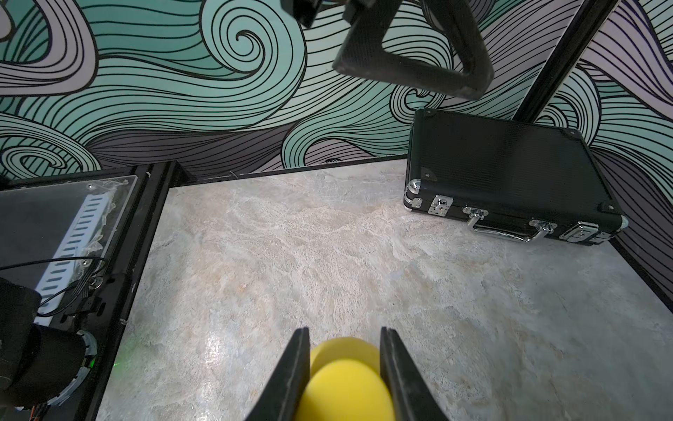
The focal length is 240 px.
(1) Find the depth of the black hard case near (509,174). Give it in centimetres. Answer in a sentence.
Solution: From the viewpoint of this photo, the black hard case near (509,174) is 37.1 centimetres away.
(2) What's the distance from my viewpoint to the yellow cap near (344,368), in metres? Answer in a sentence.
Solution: The estimated depth of the yellow cap near (344,368) from the camera is 0.070 metres.
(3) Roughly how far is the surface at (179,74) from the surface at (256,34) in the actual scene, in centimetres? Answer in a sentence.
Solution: Between the surface at (179,74) and the surface at (256,34), the distance is 13.2 centimetres.
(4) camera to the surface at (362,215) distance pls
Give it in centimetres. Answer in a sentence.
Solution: The z-distance from the camera to the surface at (362,215) is 40.1 centimetres.
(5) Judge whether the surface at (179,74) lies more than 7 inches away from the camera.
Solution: yes
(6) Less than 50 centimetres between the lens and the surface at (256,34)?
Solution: yes
